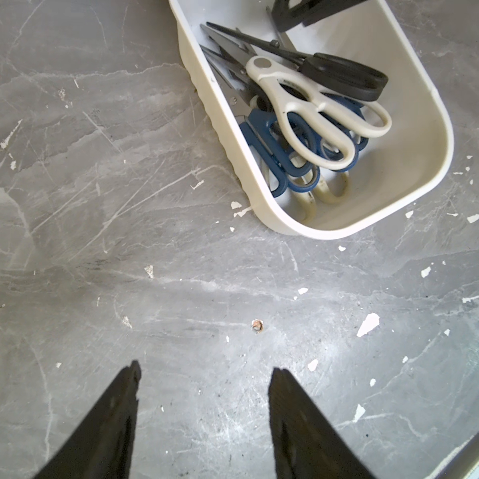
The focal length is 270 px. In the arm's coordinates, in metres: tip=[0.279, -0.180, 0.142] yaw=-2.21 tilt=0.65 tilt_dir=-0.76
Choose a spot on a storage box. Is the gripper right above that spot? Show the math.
Storage box: pixel (416, 177)
Where the gripper would land: (185, 326)
Error right in the image ≈ 0.179 m
Error up in the image ≈ 0.108 m
Image right, in the arm's axes = (cos(yaw), sin(yaw)) = (cos(-2.21), sin(-2.21)) = (-0.597, -0.803)
Image up, in the arm's axes = (-sin(yaw), cos(yaw)) = (0.803, -0.597)
Move = error right * image right + error up * image up = 0.179 * (-0.597, -0.803) + 0.108 * (0.803, -0.597) = (-0.020, -0.208) m
Target = tip + move = (0.279, -0.180) + (-0.020, -0.208) = (0.259, -0.388) m
Distance to move = sqrt((-0.020)^2 + (-0.208)^2) = 0.209 m
Lined up (within 0.02 m)? 0.209 >= 0.02, so no
